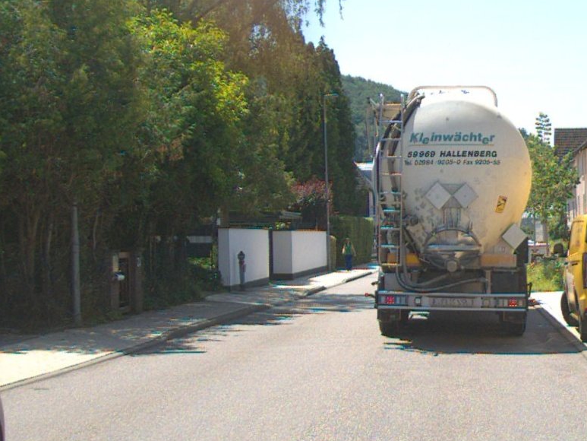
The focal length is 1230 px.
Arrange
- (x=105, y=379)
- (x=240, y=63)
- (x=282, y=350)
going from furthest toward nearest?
1. (x=240, y=63)
2. (x=282, y=350)
3. (x=105, y=379)

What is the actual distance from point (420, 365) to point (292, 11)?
2591 centimetres

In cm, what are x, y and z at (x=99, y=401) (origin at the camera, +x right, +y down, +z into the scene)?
(-188, 169, 1241)

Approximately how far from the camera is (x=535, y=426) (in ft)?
33.5

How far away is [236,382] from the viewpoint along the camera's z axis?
13755 mm

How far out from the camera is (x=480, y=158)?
18.2 metres

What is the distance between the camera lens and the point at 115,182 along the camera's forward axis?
21.4 m

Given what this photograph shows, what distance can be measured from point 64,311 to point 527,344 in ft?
26.2

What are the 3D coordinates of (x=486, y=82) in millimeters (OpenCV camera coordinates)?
(2982, -2042, 18876)

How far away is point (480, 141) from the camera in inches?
718

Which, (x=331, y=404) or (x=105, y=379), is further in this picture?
(x=105, y=379)

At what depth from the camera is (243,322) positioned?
2490 cm

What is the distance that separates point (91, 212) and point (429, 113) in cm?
697

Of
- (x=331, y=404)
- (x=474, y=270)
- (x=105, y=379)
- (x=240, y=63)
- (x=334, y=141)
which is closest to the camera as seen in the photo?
(x=331, y=404)

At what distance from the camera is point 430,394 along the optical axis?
41.2ft

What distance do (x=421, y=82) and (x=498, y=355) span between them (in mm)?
4441

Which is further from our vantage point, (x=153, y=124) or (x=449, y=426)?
(x=153, y=124)

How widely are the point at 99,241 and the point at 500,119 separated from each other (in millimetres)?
8796

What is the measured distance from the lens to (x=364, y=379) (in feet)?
46.6

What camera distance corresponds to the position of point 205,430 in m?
10.2

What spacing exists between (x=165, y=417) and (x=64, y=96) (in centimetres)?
1013

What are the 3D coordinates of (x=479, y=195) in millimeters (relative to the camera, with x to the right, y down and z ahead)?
(2750, -347, 18047)

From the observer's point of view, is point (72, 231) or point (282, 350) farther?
point (72, 231)
